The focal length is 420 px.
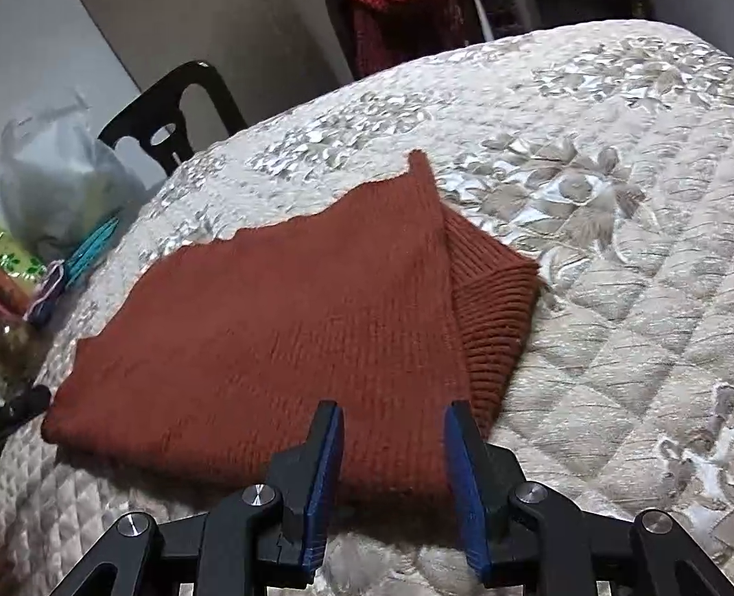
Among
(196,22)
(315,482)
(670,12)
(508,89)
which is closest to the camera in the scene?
(315,482)

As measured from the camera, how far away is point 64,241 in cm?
77.5

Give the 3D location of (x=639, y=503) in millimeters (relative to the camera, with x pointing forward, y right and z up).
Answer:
(104, 88, -67)

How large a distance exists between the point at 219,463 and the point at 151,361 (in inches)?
4.81

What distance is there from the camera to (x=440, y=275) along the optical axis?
0.192m

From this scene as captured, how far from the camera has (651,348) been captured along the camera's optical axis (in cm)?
13.7

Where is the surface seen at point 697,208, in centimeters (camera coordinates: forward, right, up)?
(16.5, 17.0, 4.8)

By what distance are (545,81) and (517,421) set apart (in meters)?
0.324

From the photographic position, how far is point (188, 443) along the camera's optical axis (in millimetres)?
178

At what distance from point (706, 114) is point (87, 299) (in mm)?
711

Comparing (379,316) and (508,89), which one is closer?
(379,316)

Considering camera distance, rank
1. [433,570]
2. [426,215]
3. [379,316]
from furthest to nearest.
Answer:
[426,215], [379,316], [433,570]

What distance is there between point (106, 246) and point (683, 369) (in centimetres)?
81.7

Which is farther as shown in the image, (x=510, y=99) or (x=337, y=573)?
(x=510, y=99)

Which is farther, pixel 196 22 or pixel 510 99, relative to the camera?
pixel 196 22

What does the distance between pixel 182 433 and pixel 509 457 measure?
158mm

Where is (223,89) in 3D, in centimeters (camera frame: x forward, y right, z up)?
(78.0, -30.8, 44.0)

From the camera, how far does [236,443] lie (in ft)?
0.550

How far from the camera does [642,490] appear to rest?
0.349 ft

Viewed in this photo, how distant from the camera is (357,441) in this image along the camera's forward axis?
0.482 feet

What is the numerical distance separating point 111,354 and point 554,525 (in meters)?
0.333

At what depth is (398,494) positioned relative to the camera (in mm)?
132

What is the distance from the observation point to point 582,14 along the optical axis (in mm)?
2443
